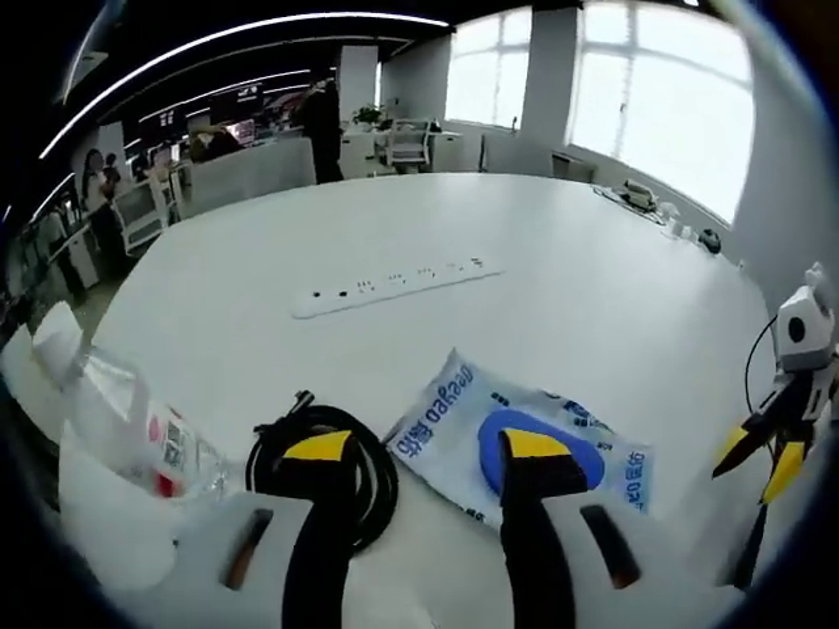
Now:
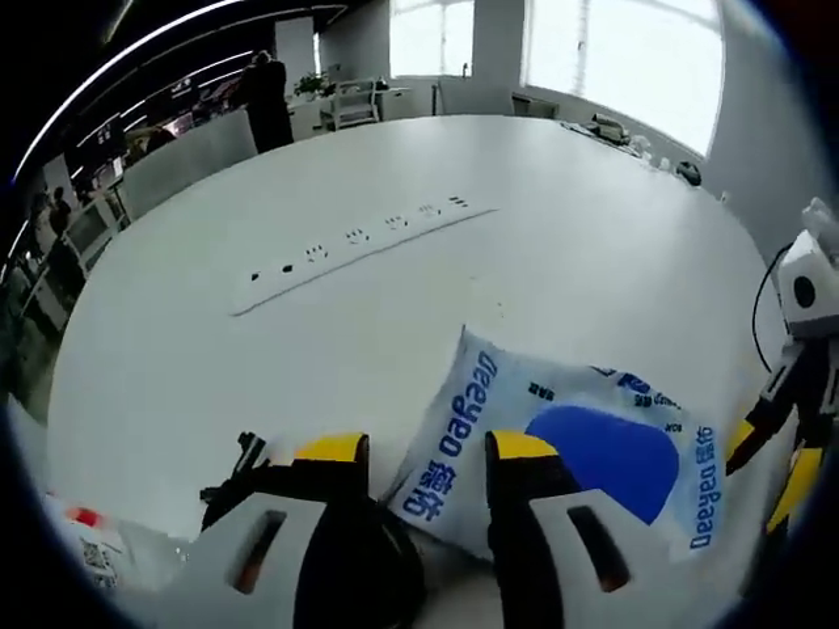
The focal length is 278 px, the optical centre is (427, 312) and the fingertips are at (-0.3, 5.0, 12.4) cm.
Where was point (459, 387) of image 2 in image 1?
[444, 381]
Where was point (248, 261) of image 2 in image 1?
[306, 281]
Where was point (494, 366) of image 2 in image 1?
[471, 375]
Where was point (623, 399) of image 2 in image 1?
[565, 418]
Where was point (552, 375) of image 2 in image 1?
[510, 390]
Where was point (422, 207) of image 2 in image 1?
[449, 263]
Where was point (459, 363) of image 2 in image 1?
[446, 368]
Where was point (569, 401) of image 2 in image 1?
[518, 408]
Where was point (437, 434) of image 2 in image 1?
[425, 407]
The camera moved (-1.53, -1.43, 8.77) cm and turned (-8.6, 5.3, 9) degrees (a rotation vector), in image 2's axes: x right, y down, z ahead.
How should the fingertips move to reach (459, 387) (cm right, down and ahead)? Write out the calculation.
Same point in image 1: (444, 381)
Lens distortion: small
Corrected for the turn = (444, 381) rotated by (8.6, -5.3, -9) degrees = (425, 337)
Shift in y = 337 − 387 = -50 px
Pixels from centre = 337 − 312 = 25 px
Depth = (focal length × move down − pixels from centre × move ahead) / shift = (278 × (-1.43) − 25 × 8.77) / (-50) = (-397.54 − 219.25) / (-50) = -616.79 / (-50) = 12.3 cm
Right of the camera = (x − centre x) × depth / focal length = (459 − 427) × 12.3 / 278 = 1.4 cm
Down from the camera = (y − centre y) × depth / focal length = (387 − 312) × 12.3 / 278 = 3.3 cm
From the fingertips = (right, down, depth) − fingertips = (1.4, 3.3, 12.3) − (-0.3, 5.0, 12.4) = (1.7, -1.7, -0.1) cm
Would closing now pinch that exact spot? maybe
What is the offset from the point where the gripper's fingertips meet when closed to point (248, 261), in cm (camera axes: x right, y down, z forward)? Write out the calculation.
Same point in image 1: (306, 281)
Lens distortion: too large to triangulate
Depth ≈ 22.8 cm
Right of the camera ≈ -17.6 cm
Down from the camera ≈ -5.0 cm
From the fingertips = (right, down, depth) − fingertips = (-17.6, -5.0, 22.8) − (-0.3, 5.0, 12.4) = (-17.3, -10.0, 10.4) cm
Would closing now pinch that exact spot? no
